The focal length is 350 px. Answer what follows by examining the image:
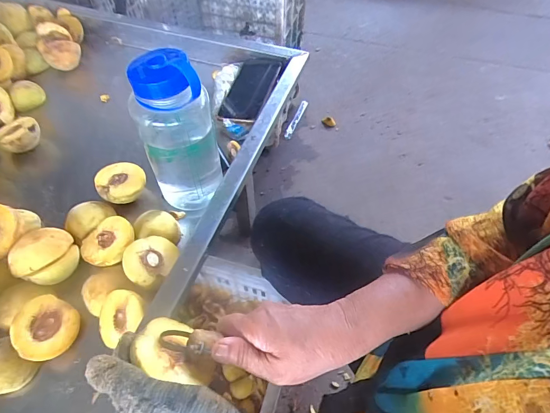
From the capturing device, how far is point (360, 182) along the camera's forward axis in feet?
3.395

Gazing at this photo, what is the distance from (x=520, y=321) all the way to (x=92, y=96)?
0.753 meters

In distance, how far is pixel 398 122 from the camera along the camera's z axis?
1185 millimetres

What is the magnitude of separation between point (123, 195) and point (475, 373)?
0.444 meters

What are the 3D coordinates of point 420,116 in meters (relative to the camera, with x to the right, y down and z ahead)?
(0.497, -0.309, 1.201)

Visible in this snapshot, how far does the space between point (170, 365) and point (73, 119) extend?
1.876 ft

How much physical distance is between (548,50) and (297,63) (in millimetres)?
1395

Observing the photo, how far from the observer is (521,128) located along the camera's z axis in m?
1.168

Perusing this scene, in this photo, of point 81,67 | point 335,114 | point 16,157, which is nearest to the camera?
point 16,157

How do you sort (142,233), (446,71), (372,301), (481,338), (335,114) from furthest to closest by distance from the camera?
(446,71)
(335,114)
(142,233)
(372,301)
(481,338)

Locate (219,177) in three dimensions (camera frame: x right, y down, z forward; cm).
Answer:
(-8.4, -4.5, 53.4)

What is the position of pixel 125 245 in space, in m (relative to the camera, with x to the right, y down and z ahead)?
(-0.185, 0.048, 0.434)

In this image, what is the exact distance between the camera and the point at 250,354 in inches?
10.73

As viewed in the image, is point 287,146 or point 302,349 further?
point 287,146

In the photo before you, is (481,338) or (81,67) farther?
(81,67)

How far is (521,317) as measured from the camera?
0.726 feet

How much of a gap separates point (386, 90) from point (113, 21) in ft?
2.998

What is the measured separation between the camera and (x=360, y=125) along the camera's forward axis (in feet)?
3.889

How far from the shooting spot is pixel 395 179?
3.435 ft

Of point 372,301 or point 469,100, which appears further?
point 469,100

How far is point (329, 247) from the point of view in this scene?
17.49 inches

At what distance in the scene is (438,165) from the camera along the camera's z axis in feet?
3.532

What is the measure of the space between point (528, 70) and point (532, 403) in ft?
5.213
